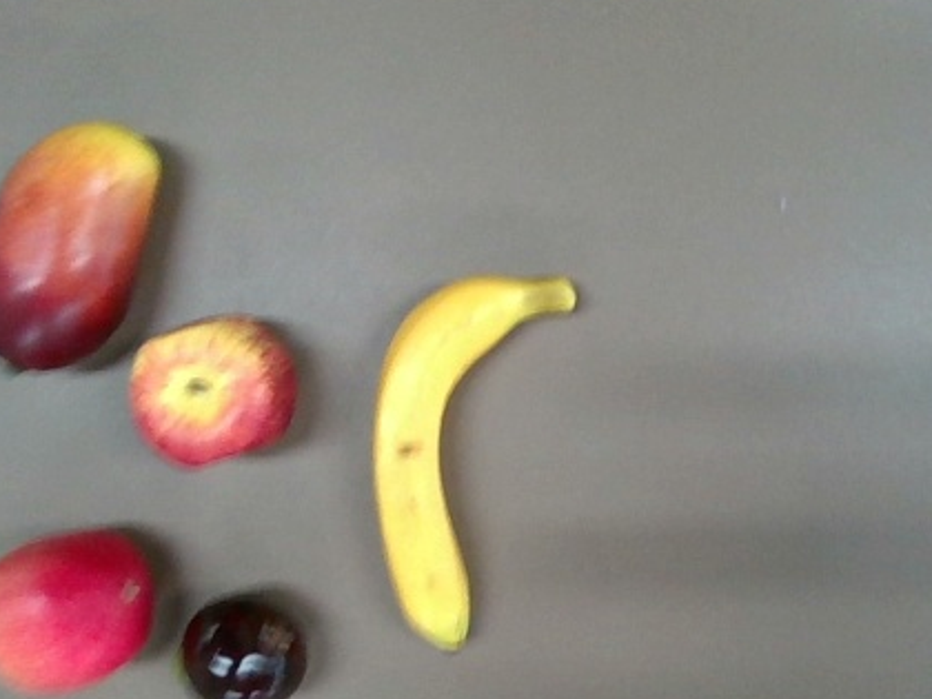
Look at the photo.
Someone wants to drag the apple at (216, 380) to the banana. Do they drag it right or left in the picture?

Right

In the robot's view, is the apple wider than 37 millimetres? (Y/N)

Y

